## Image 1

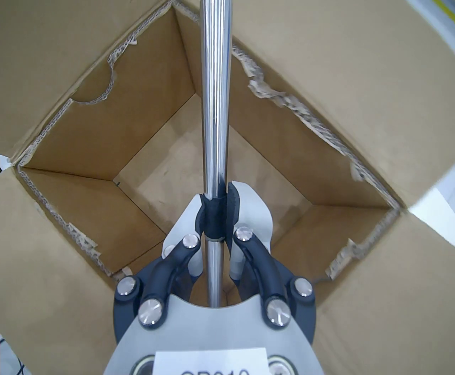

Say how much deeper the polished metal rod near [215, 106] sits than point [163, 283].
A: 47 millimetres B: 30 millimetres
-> B
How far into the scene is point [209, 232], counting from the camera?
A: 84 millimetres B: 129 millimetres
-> B
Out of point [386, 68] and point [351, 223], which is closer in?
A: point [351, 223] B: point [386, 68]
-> B
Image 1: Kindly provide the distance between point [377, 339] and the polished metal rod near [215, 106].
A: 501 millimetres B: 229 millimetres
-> B
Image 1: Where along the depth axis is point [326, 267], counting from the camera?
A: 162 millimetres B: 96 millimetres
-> A
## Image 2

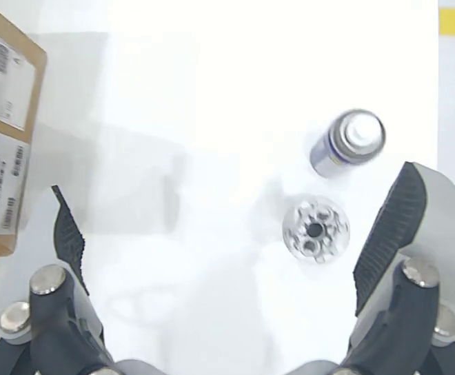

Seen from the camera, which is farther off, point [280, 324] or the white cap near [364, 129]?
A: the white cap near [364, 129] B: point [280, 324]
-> B
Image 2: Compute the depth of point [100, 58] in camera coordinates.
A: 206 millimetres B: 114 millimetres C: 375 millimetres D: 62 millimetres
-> C
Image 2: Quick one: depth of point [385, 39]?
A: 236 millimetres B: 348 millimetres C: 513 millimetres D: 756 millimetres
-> B
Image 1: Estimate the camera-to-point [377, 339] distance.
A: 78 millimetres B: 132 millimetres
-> B
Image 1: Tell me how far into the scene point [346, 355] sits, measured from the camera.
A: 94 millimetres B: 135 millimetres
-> B
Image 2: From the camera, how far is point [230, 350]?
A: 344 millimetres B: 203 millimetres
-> A
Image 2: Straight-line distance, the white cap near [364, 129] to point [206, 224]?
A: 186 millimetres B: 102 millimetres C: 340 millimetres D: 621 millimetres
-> A
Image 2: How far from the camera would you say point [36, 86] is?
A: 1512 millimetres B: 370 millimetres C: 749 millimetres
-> B
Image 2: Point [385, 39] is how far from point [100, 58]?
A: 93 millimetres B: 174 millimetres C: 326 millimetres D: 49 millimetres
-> C
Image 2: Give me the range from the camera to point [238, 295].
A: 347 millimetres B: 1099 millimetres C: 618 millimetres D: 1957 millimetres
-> A
